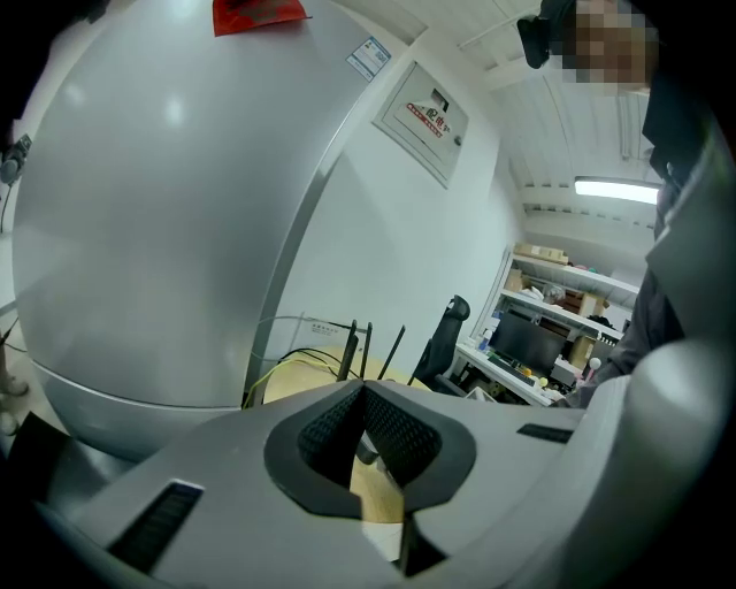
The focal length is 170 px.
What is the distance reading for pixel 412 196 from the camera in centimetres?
69.5

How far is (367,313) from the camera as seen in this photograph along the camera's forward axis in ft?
2.519

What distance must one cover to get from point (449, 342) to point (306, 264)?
1243 mm

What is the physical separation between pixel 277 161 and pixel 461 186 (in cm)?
99.5

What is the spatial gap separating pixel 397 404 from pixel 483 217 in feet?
6.034

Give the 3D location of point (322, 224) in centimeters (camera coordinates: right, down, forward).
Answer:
(-15.4, -23.5, 56.8)

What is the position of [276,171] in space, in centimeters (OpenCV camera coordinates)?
(-13.1, -17.6, 20.5)

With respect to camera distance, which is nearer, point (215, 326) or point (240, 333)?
point (215, 326)

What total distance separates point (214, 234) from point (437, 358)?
1.378m

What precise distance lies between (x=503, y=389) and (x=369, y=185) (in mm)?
2365

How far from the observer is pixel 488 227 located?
1444 mm

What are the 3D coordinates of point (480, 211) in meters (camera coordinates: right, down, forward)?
(0.736, -0.532, 0.952)

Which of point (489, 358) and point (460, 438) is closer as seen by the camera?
point (460, 438)

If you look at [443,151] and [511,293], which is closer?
[443,151]

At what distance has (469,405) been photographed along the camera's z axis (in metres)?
0.064

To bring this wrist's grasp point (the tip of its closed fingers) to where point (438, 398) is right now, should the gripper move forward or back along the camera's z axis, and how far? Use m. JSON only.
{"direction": "back", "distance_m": 0.035}

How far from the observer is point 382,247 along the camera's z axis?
705mm

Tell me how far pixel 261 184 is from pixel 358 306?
58.5 centimetres

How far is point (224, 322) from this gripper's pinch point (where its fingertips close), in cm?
26.6

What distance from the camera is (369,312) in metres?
0.771

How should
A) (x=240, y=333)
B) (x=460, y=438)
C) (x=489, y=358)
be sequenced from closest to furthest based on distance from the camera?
(x=460, y=438) < (x=240, y=333) < (x=489, y=358)

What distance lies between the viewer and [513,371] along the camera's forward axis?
1.173 metres

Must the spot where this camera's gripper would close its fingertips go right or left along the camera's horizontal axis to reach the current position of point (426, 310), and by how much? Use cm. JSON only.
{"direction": "right", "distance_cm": 32.7}

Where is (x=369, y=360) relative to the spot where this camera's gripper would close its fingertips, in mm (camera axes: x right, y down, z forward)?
(3, 230, 581)

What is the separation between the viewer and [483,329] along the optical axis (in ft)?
5.831

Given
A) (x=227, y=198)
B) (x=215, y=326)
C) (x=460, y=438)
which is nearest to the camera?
(x=460, y=438)

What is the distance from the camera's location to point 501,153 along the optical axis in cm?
130.2
